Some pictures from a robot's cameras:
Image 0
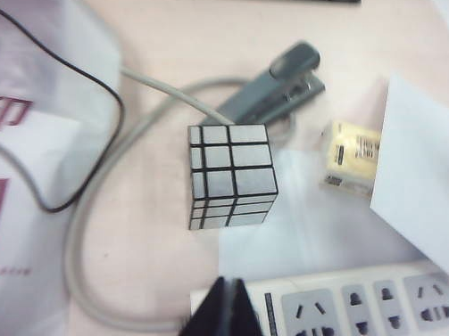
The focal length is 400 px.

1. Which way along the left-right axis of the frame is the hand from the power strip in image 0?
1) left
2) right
1) left
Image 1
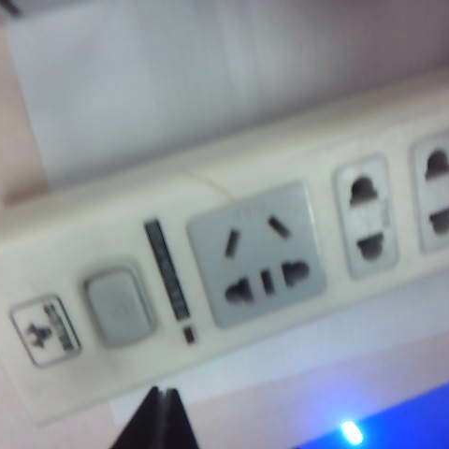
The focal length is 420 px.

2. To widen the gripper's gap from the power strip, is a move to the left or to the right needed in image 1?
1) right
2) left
1) right
